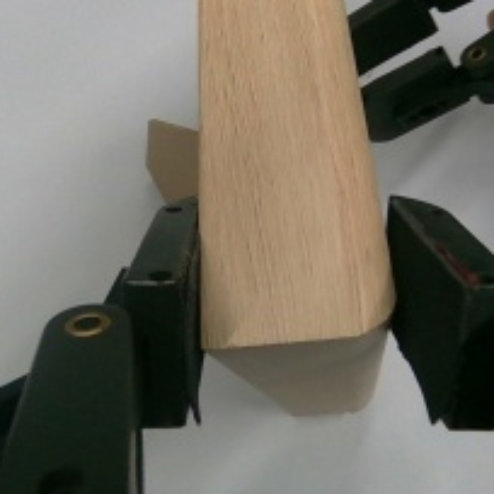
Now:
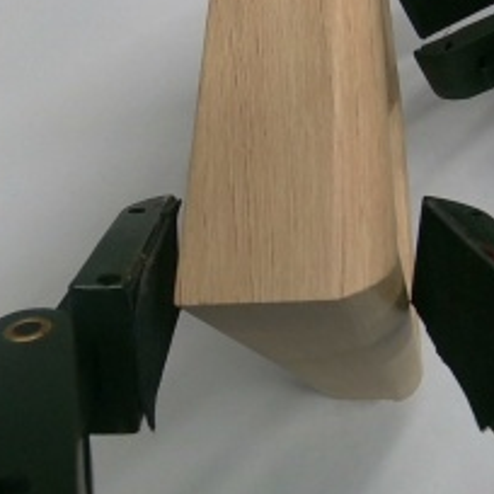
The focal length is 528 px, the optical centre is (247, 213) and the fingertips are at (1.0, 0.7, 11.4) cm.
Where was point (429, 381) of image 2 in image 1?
[382, 387]
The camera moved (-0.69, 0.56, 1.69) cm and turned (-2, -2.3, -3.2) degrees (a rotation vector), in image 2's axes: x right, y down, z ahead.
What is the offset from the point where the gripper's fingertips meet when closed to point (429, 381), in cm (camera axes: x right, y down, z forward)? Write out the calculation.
Same point in image 1: (382, 387)
Lens distortion: small
With the camera's turn undone = (382, 387) rotated by (2, 2.3, 3.2) degrees = (394, 376)
Disparity in x = 394 - 429 = -35 px
Pixels from centre = 394 - 247 = 147 px
Depth = (focal length * move right - pixels from centre * move ahead) / disparity = (528 * (-0.69) - 147 * 1.69) / (-35) = (-364.32 - 248.43) / (-35) = -612.75 / (-35) = 17.5 cm
Right of the camera = (x - centre x) * depth / focal length = (429 - 247) * 17.5 / 528 = 6.0 cm
Down from the camera = (y - centre y) * depth / focal length = (381 - 213) * 17.5 / 528 = 5.6 cm
From the fingertips = (right, down, depth) - fingertips = (6.0, 5.6, 17.5) - (1.0, 0.7, 11.4) = (5.0, 4.9, 6.1) cm
Between the fingers? no
